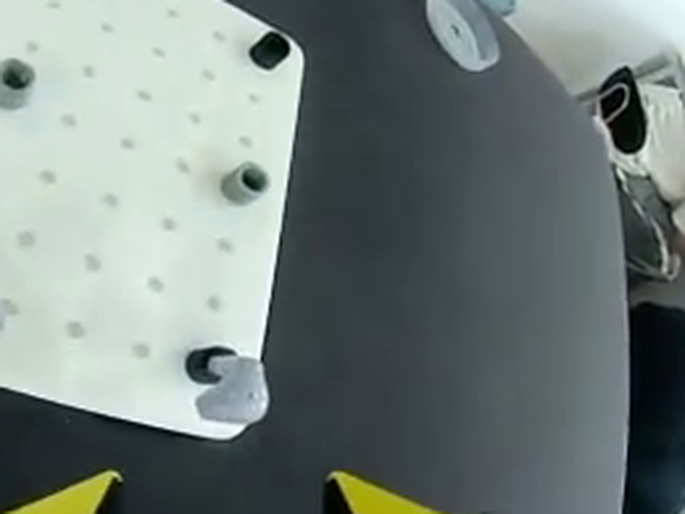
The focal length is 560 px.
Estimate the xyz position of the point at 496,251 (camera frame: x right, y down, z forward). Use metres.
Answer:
(0.086, -0.003, 0.304)

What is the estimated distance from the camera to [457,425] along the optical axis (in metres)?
0.246

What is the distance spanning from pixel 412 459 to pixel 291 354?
76 mm

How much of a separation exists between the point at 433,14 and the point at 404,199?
14.7 cm

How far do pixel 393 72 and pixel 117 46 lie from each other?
154 mm

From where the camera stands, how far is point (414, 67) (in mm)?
296

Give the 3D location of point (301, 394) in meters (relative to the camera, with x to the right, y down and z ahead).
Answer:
(-0.013, 0.047, 0.189)

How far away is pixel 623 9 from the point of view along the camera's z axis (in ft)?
5.944

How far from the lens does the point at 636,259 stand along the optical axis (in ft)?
5.219

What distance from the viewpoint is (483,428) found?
0.854 ft

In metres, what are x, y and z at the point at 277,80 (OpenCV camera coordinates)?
(-0.024, -0.070, 0.212)

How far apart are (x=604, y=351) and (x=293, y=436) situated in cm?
30.6

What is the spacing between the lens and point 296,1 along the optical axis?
0.795 feet

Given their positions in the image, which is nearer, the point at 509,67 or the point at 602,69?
the point at 509,67

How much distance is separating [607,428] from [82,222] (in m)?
0.388

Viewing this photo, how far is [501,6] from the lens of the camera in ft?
5.041

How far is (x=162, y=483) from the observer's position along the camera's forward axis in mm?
146

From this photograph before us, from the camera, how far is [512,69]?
39.4 cm

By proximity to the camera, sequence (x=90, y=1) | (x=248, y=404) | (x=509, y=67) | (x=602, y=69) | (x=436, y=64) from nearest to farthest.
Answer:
(x=248, y=404) → (x=90, y=1) → (x=436, y=64) → (x=509, y=67) → (x=602, y=69)

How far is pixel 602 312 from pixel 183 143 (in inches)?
13.90

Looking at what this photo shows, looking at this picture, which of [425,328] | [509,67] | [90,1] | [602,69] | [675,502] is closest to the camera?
[90,1]

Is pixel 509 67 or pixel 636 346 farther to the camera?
pixel 636 346

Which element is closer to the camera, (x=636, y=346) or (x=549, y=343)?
(x=549, y=343)
